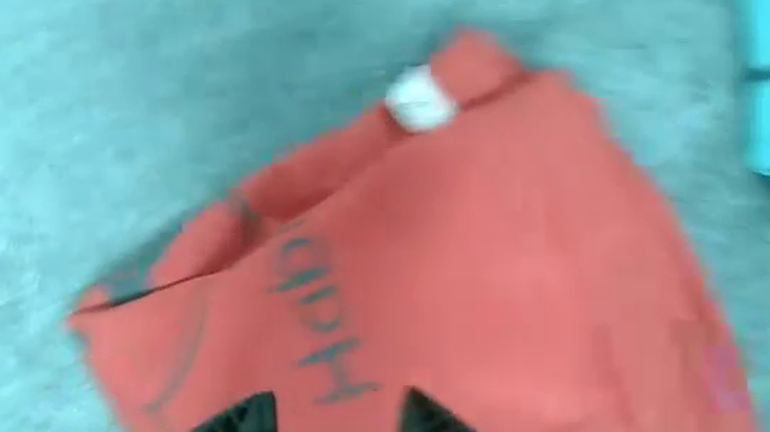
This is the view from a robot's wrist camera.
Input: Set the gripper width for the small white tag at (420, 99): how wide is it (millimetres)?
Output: 13 millimetres
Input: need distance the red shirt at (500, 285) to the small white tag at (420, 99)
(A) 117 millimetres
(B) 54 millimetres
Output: (B) 54 millimetres
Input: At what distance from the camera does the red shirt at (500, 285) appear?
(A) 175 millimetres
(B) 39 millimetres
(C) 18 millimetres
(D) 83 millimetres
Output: (A) 175 millimetres
